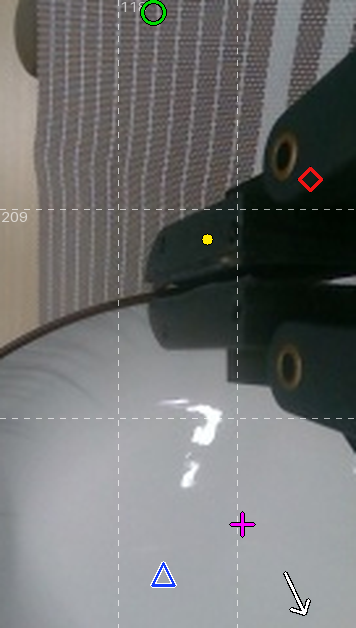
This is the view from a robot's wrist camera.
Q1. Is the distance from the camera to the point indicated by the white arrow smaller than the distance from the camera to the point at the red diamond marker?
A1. nope

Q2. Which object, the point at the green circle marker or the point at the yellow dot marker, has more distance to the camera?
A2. the point at the green circle marker

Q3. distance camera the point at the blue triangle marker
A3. 176 mm

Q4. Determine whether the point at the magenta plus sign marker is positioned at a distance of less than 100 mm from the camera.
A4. nope

